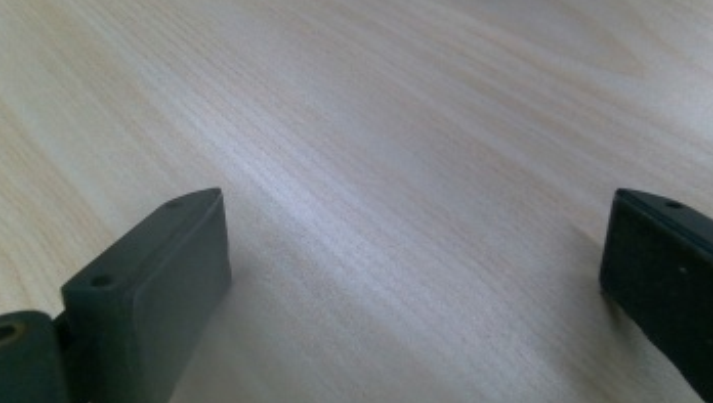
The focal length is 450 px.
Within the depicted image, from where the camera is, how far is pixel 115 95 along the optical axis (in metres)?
0.130

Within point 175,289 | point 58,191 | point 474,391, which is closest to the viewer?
point 175,289

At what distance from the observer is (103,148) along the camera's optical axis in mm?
123

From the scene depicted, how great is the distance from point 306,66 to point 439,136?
0.045 meters

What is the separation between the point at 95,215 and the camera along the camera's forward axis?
11.7 cm

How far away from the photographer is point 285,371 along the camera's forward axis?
0.331ft

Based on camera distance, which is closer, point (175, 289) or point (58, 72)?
point (175, 289)

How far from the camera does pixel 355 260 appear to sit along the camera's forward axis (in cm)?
10.9

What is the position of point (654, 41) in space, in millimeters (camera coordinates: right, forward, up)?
(93, 132, 50)

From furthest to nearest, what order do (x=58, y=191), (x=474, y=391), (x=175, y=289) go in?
(x=58, y=191), (x=474, y=391), (x=175, y=289)

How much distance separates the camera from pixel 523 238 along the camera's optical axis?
0.359 ft

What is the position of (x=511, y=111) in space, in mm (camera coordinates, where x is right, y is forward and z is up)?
(44, 123, 26)

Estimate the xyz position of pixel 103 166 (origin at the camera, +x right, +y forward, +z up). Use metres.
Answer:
(-0.067, 0.120, 0.009)

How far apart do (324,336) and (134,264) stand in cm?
5.1

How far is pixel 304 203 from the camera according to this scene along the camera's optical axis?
0.114 m

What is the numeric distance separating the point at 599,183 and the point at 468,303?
0.160 ft

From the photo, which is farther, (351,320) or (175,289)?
(351,320)

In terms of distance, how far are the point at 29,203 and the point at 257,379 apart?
0.076m

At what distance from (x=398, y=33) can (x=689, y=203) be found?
0.094 m

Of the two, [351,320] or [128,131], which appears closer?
[351,320]

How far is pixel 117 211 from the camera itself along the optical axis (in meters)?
0.117

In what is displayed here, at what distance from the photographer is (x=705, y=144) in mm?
118
